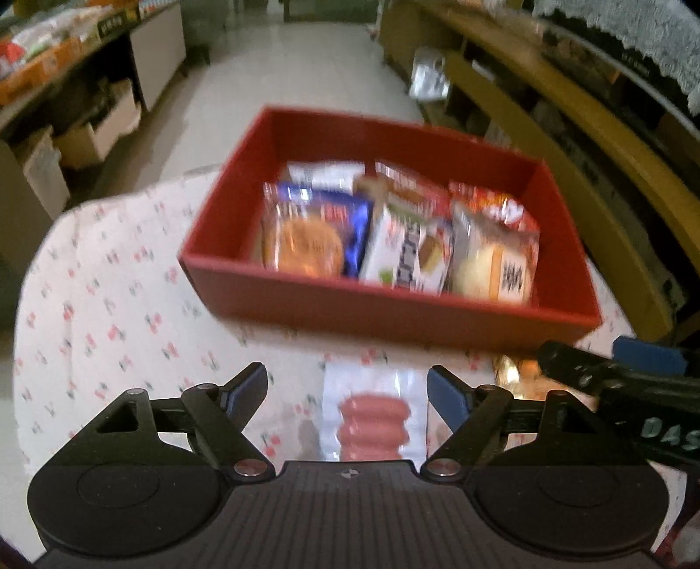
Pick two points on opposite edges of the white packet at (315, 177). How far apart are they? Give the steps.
True size ≈ 5.7 cm
Edge pixels: (290, 177), (355, 177)
Apparent size = 355 − 290 = 65 px
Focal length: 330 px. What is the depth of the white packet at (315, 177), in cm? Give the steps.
Depth = focal length × true size / apparent size = 330 × 5.7 / 65 = 28.9 cm
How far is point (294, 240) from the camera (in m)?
0.207
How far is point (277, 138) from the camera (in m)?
0.286
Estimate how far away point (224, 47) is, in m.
1.303
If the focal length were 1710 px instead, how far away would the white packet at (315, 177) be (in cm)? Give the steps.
Depth = focal length × true size / apparent size = 1710 × 5.7 / 65 = 150.0 cm
